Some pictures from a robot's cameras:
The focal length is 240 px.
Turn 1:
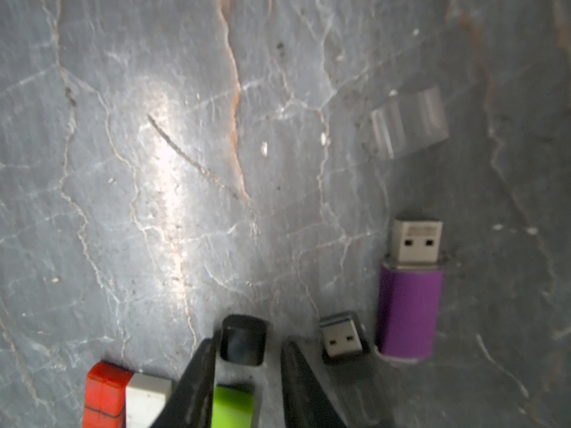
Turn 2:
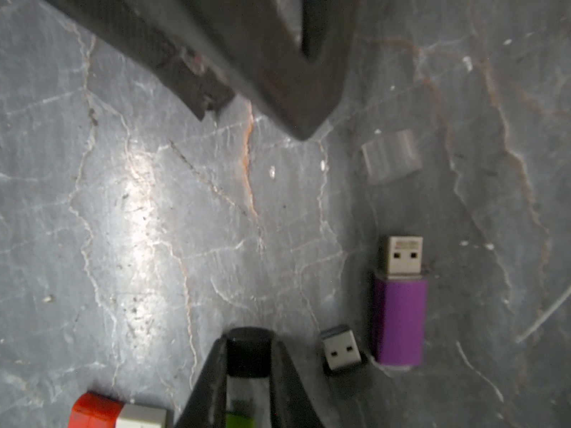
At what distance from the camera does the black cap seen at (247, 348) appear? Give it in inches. approx. 3.5 inches
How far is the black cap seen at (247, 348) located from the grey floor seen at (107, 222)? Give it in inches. approx. 2.7 inches
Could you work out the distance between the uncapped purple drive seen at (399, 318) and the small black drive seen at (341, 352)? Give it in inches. approx. 0.9 inches
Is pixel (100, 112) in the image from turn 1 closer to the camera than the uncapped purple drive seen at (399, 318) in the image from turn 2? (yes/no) yes
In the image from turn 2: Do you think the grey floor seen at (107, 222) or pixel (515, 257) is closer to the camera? the grey floor seen at (107, 222)
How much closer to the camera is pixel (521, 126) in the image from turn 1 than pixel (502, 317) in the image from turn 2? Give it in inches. 1.2 inches
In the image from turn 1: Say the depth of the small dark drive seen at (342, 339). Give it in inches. approx. 3.5 inches
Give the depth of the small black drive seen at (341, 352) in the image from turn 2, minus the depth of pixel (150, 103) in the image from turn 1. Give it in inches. 0.9 inches
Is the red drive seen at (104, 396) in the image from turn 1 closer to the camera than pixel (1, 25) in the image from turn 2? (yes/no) no
